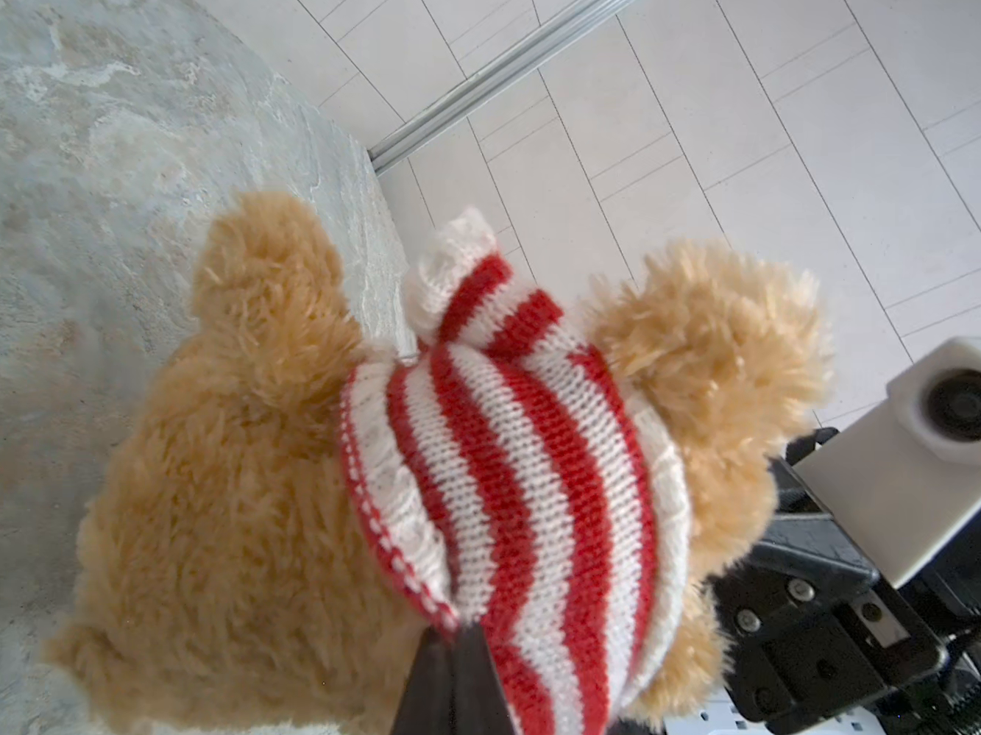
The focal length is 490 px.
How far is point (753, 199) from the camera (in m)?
0.692
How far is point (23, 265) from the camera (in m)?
0.254
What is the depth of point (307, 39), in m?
0.641
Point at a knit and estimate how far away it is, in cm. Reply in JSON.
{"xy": [511, 465], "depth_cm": 8.4}
